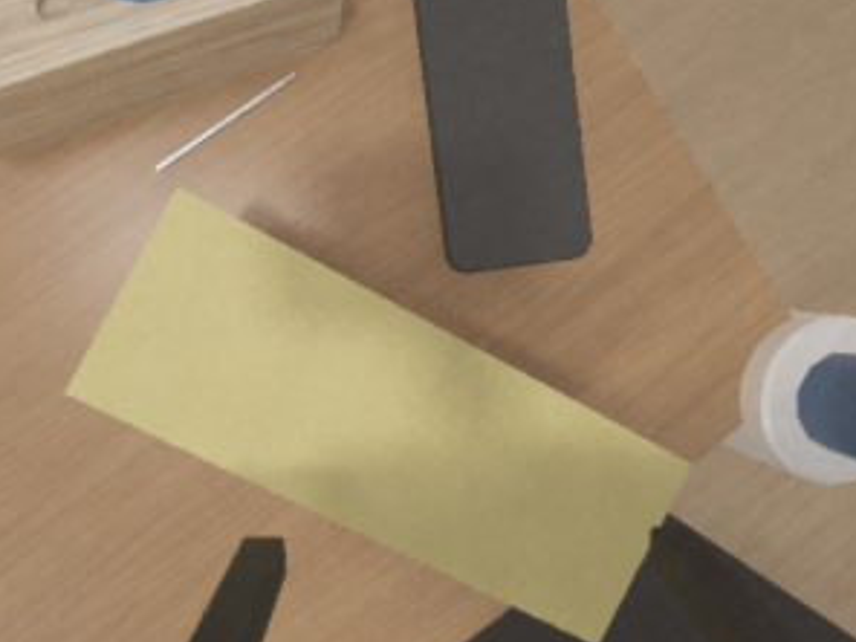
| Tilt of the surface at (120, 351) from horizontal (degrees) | 0 |
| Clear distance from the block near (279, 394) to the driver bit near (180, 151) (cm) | 3.8 |
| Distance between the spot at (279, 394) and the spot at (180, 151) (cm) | 17.1 |
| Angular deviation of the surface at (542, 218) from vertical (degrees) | 90 |
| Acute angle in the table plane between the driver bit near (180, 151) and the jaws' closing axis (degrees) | 35 |
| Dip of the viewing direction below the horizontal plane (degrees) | 79 |
